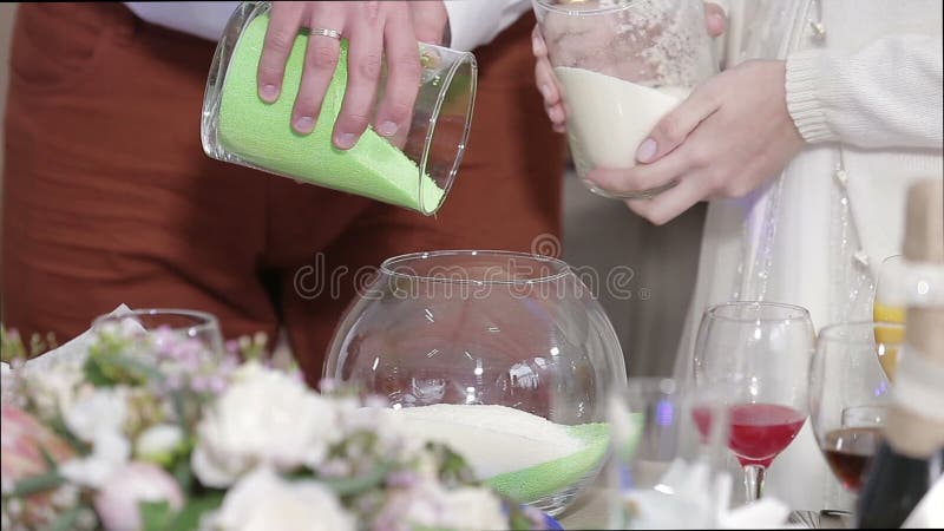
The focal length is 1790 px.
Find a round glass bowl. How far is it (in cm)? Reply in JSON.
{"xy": [490, 365], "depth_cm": 143.1}
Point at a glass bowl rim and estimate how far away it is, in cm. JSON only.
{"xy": [541, 259], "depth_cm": 153.6}
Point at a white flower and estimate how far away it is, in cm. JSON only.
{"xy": [262, 426], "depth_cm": 103.1}
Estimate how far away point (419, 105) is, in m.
1.51
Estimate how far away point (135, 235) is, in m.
2.06
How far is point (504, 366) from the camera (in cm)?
143.3
